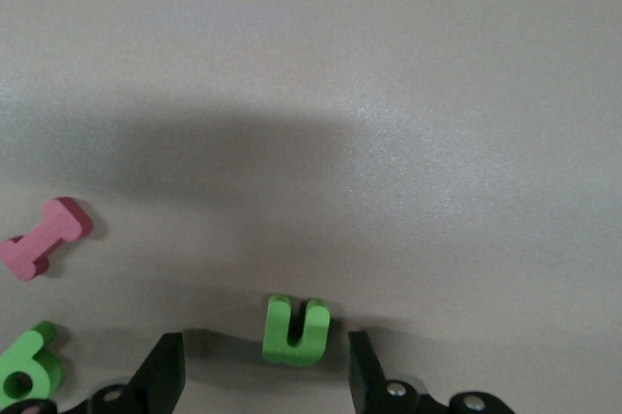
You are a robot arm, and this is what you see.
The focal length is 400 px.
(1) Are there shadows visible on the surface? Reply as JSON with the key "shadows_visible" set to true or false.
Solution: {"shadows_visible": true}
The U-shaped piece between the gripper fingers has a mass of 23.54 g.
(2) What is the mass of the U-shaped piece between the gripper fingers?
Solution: The U-shaped piece has a mass of 23.54 g.
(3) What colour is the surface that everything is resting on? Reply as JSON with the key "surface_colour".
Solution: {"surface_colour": "grey"}
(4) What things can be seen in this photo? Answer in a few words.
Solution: Two green character shapes, a pink shape, black gripper fingers
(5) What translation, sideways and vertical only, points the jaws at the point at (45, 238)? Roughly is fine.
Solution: Getting the TCP in line with the point at (45, 238) takes 8 cm to the left and 5 cm up.
